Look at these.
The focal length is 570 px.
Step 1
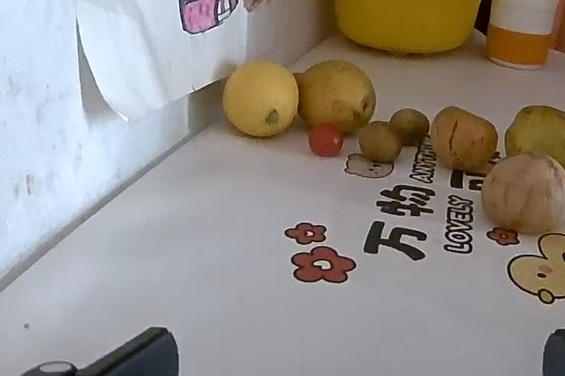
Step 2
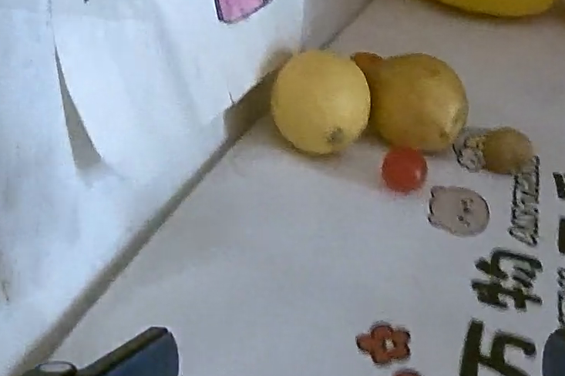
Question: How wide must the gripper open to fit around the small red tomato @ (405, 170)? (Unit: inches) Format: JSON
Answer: {"estimate_in": 1.0}

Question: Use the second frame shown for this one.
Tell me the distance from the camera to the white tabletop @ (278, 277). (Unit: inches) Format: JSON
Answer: {"estimate_in": 9.8}

